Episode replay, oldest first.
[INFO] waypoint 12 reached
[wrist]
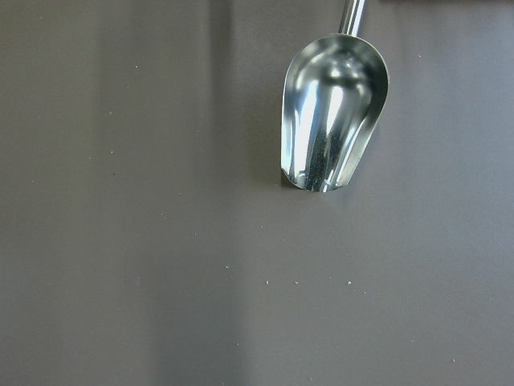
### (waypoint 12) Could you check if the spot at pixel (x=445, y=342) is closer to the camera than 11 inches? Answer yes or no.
No.

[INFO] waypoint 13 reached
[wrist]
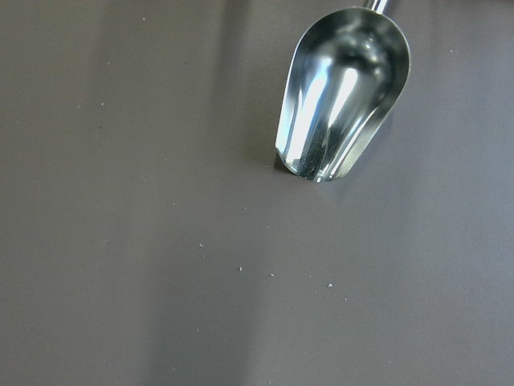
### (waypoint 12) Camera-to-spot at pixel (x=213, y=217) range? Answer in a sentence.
The distance between the lens and the spot at pixel (x=213, y=217) is 14.9 inches.

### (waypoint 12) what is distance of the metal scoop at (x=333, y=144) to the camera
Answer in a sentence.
The estimated depth of the metal scoop at (x=333, y=144) from the camera is 14.2 inches.

